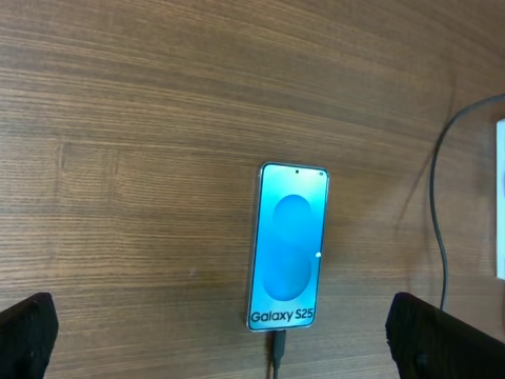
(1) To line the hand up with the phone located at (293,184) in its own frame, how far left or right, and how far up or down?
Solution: 2.4 in right, then 2.2 in down
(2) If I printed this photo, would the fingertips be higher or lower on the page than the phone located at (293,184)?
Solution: lower
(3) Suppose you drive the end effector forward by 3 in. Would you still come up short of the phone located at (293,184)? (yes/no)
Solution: yes
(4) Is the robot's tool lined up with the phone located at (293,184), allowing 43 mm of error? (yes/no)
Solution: no
